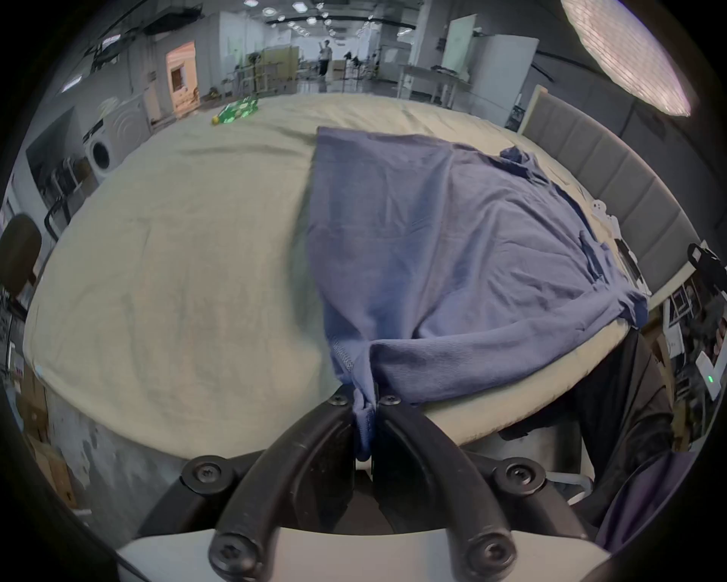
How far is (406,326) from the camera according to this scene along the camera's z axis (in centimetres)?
14.5

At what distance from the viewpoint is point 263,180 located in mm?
232

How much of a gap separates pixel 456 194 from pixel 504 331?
0.200 m

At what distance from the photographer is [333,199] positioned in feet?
0.712

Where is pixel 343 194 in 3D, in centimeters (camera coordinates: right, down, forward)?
(-2.2, -10.7, 22.2)

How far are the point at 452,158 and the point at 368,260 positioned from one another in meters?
0.302

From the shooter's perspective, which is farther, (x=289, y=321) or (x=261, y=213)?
(x=261, y=213)

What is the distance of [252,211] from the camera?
0.656 ft

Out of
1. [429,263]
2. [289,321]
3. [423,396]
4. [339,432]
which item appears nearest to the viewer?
[339,432]

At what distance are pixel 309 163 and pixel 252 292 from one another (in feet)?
0.687

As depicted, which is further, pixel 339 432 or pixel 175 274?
pixel 175 274

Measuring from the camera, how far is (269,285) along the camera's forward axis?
0.158 metres

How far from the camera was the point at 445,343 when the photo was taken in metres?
0.130

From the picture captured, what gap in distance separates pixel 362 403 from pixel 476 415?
11.1 centimetres

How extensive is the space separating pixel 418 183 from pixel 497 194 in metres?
0.152

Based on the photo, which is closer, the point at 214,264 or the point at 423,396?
the point at 423,396

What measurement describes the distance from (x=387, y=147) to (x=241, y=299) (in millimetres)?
323

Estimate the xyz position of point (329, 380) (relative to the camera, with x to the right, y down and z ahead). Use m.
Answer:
(-0.022, 0.058, 0.132)

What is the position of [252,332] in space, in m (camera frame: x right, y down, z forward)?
(-0.079, 0.029, 0.138)

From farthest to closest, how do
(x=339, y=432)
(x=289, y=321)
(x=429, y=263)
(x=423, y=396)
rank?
1. (x=429, y=263)
2. (x=289, y=321)
3. (x=423, y=396)
4. (x=339, y=432)

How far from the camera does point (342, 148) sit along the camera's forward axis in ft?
0.933

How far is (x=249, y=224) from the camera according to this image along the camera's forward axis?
0.190 meters

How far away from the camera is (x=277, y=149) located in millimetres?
281
